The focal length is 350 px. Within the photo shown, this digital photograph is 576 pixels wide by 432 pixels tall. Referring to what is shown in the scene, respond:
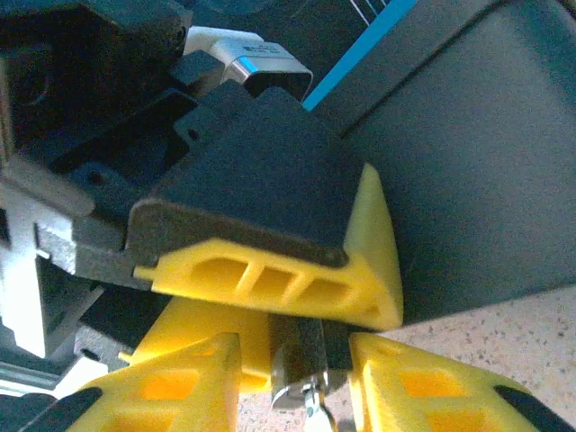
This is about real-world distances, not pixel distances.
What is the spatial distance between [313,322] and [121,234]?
5.1 cm

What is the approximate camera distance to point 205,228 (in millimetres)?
64

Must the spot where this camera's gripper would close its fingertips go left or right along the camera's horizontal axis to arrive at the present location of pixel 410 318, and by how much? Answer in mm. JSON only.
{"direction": "right", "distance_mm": 35}

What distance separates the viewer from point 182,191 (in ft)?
0.21

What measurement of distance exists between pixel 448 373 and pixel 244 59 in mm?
131

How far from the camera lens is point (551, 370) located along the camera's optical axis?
171 mm

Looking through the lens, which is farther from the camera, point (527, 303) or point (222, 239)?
point (527, 303)

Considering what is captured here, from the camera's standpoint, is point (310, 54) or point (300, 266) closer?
point (300, 266)

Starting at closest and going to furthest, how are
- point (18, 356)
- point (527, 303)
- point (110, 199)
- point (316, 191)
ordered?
point (110, 199) → point (316, 191) → point (527, 303) → point (18, 356)

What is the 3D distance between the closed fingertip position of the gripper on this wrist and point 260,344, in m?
0.01

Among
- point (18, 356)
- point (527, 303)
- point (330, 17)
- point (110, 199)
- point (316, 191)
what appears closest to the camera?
point (110, 199)

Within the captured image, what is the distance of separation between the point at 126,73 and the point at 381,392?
0.262 feet

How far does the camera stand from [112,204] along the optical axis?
0.206ft

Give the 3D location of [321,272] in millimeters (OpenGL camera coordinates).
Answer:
(7, -11, -73)

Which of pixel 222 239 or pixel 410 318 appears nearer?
pixel 222 239

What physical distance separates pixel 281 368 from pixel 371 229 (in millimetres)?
43

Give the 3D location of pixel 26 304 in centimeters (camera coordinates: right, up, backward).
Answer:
(-5.8, -1.9, -7.7)

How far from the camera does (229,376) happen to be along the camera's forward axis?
0.08 metres

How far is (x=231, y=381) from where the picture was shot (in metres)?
0.08

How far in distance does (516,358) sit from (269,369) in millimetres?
154

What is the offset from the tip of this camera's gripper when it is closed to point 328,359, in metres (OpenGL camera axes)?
(0.008, 0.002, 0.011)

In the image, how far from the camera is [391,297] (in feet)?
0.29

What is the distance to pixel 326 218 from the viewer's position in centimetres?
8.0

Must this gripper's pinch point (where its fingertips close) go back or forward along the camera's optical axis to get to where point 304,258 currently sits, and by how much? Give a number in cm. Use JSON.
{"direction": "back", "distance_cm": 2.3}

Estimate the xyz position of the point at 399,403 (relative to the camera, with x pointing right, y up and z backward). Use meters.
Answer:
(0.019, -0.031, -0.060)

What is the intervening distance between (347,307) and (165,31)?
7.4 cm

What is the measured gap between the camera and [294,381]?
0.282 ft
